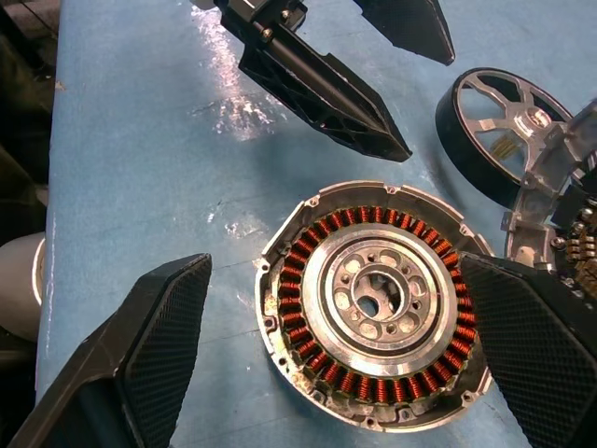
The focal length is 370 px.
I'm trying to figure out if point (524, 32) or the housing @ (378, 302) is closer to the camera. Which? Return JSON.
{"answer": "housing @ (378, 302)"}
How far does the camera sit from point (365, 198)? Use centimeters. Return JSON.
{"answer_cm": 16.1}
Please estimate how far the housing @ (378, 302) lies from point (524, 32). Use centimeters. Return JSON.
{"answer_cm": 24.7}
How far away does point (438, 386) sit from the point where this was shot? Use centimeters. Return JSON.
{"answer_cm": 12.8}
